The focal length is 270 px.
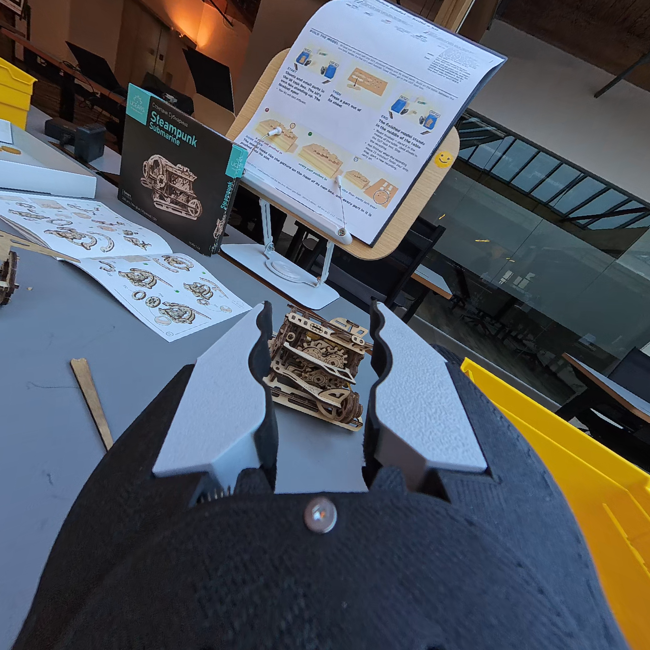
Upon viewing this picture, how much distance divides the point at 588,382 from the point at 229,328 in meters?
2.50

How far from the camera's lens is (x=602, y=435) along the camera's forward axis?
196.1 cm

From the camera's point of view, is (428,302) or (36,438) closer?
(36,438)

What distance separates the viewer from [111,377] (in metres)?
0.20

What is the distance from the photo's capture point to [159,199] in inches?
17.33

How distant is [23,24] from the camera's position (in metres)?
3.04

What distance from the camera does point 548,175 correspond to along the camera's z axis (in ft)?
10.57

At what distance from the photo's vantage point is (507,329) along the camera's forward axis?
3898 millimetres

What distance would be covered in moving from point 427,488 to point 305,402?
19.7 cm

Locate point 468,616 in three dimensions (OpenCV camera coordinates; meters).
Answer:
(0.021, 0.042, 0.039)

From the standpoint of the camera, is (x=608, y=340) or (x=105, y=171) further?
(x=608, y=340)

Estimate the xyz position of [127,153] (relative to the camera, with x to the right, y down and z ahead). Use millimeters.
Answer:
(-311, -271, 431)

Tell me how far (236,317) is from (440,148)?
379mm

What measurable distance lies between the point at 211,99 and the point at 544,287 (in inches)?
162.15

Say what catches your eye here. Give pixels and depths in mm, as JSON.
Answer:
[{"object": "loose wooden strip", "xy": [91, 401], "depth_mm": 179}, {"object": "main wooden model", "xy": [316, 366], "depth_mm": 249}]

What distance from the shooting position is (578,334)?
11.713 ft

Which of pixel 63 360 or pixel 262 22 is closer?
pixel 63 360

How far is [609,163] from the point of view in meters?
2.96
